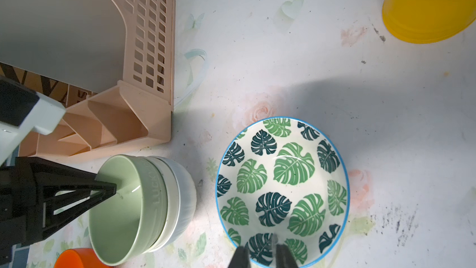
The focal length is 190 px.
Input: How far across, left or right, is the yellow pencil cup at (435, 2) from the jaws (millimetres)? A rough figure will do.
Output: right: 157 mm
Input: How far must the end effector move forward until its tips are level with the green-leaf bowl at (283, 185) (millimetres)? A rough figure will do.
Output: 112 mm
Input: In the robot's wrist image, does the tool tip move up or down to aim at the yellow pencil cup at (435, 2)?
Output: up
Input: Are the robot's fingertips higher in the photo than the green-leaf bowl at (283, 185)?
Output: no
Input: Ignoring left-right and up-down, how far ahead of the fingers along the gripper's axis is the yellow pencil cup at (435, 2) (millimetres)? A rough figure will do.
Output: 142 mm
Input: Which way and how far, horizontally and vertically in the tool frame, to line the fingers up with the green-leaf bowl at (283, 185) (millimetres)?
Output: right: 29 mm / down: 47 mm
